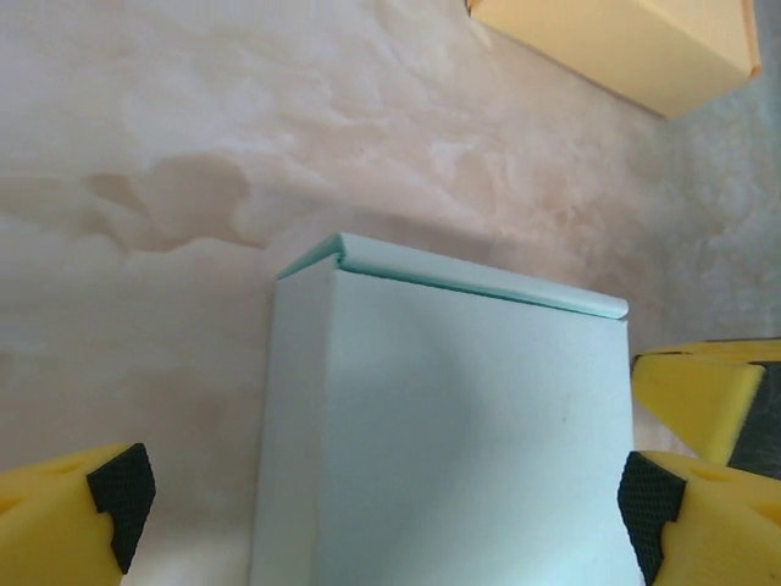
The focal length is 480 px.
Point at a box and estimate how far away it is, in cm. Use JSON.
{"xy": [448, 415], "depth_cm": 10.8}
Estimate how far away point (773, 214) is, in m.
0.325
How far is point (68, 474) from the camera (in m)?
0.077
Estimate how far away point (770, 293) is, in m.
0.305
